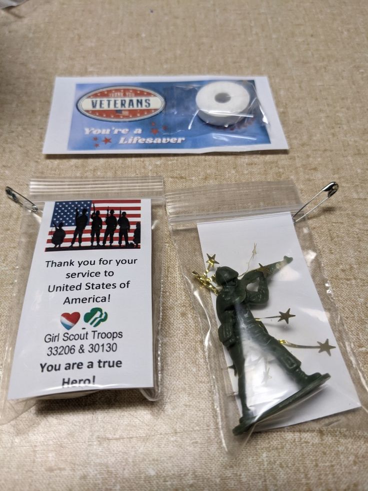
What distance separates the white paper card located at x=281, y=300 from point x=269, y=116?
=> 81 millimetres
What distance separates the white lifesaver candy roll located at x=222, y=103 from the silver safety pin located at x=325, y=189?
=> 54 millimetres
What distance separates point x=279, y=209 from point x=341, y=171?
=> 33 millimetres
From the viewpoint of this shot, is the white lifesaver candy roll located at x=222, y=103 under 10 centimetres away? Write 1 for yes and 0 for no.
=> 0
